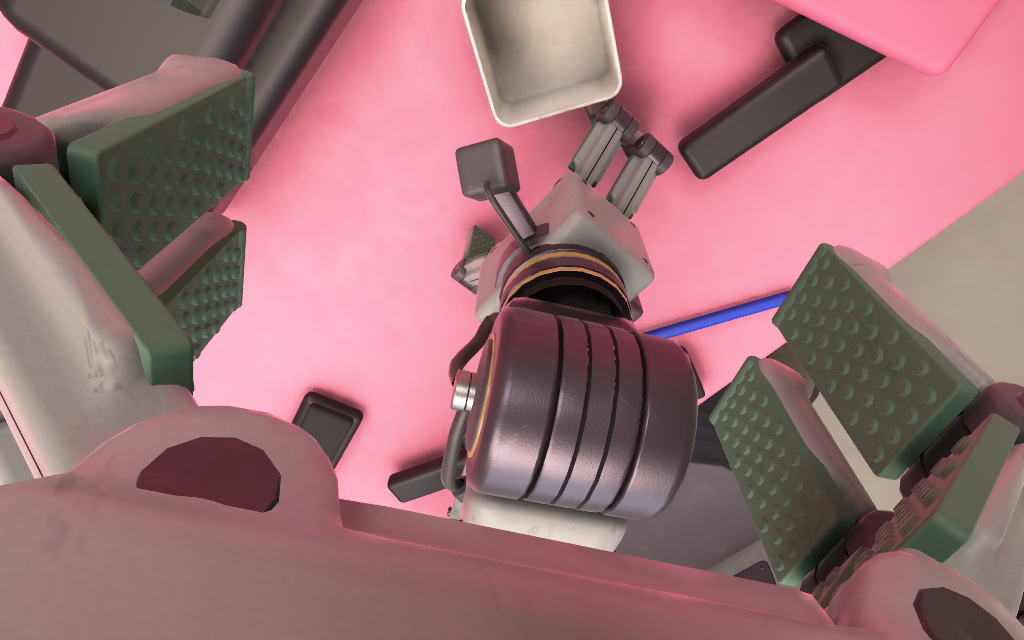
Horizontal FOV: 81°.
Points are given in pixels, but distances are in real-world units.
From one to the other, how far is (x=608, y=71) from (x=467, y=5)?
97 millimetres

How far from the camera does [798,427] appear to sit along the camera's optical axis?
0.394 ft

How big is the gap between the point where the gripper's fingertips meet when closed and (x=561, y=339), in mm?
90

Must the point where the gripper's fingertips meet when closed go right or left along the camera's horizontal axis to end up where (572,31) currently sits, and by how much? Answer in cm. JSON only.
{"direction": "right", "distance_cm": 3.5}

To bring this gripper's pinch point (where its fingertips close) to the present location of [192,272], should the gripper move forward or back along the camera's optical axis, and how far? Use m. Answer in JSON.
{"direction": "back", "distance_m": 0.024}

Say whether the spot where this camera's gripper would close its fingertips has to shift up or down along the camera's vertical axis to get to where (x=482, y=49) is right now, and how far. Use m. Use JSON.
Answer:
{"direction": "up", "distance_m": 0.148}

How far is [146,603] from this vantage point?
0.097ft

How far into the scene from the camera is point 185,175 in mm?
91

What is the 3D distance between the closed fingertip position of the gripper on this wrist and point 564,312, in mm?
142

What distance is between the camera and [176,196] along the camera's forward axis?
90mm

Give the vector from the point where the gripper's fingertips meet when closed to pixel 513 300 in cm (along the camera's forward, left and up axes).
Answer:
(13.9, 0.1, -0.1)

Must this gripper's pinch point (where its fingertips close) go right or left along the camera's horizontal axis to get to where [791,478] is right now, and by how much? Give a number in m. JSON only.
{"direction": "right", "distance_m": 0.051}

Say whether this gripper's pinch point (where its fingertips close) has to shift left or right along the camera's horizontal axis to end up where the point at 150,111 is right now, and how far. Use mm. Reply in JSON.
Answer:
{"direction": "left", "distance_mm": 50}

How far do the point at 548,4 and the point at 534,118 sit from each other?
0.076 meters

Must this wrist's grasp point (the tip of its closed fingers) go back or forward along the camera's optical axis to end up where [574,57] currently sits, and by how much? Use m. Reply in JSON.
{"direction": "forward", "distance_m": 0.251}

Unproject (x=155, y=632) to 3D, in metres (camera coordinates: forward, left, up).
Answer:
(0.029, 0.017, -0.015)

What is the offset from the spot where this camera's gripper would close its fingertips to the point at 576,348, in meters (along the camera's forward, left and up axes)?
(0.083, -0.021, -0.020)

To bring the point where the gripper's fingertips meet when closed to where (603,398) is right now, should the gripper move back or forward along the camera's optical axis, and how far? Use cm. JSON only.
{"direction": "forward", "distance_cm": 7.5}

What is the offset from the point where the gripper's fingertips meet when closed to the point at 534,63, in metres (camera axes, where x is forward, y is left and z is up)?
(0.254, -0.012, 0.152)

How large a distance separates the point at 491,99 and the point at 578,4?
85 millimetres
